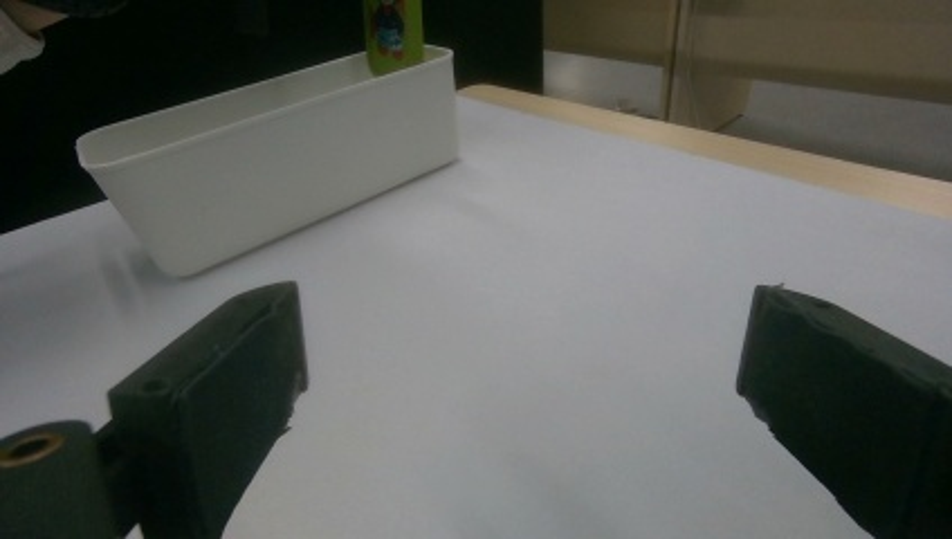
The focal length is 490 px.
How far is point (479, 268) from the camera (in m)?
0.317
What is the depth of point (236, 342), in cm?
6.9
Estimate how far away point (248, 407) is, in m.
0.071
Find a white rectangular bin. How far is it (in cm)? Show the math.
Pixel: (225, 169)
Edge pixels: (117, 209), (453, 112)
Apparent size = √((453 - 117)² + (209 - 112)²) = 350 px
Physical size ≈ 25.2 cm
Distance = focal length · physical size / apparent size = 490 · 25.2 / 350 = 35.3 cm
